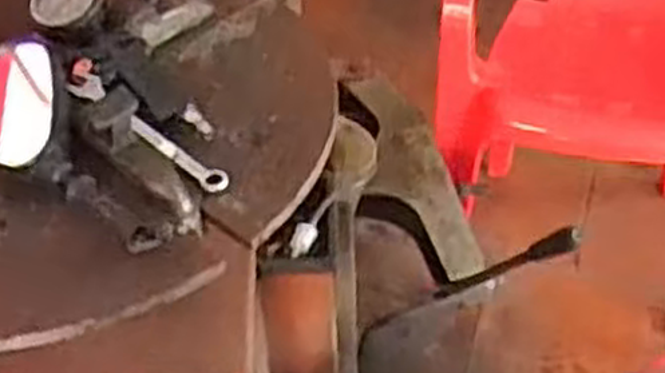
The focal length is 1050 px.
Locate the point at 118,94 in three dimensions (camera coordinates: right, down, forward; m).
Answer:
(-0.174, -0.075, 0.855)

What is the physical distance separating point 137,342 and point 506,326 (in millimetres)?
852

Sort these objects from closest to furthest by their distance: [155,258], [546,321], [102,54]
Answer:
[155,258]
[102,54]
[546,321]

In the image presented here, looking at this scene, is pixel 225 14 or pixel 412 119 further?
pixel 412 119

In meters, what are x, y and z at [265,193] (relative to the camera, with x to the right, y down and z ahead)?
(-0.055, 0.005, 0.855)

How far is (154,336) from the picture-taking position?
975 mm

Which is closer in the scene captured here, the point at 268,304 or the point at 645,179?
the point at 268,304

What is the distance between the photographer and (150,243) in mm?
787

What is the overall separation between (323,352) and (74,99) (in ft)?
1.522

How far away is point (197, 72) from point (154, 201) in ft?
0.608

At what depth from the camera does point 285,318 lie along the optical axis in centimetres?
116.4

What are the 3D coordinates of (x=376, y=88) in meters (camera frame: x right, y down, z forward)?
(0.065, -0.144, 1.538)

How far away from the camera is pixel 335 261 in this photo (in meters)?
1.141

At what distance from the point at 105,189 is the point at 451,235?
62.4cm

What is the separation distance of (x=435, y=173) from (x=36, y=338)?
2.525ft

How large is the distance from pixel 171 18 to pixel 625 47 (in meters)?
0.967

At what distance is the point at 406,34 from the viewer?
2278mm

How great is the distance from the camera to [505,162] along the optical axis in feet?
6.276

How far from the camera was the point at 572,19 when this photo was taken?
1713mm

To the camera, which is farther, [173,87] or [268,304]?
[268,304]

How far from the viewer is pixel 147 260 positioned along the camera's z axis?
814 millimetres

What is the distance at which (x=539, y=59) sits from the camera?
1767 mm

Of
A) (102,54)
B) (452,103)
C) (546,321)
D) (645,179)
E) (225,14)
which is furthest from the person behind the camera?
(645,179)
